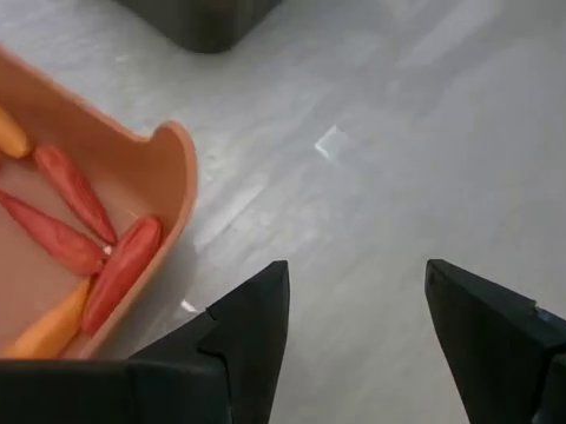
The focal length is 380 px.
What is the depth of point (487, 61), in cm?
30.5
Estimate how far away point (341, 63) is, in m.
0.26
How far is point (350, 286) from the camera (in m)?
0.21
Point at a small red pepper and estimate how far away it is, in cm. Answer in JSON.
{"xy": [70, 246], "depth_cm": 17.0}
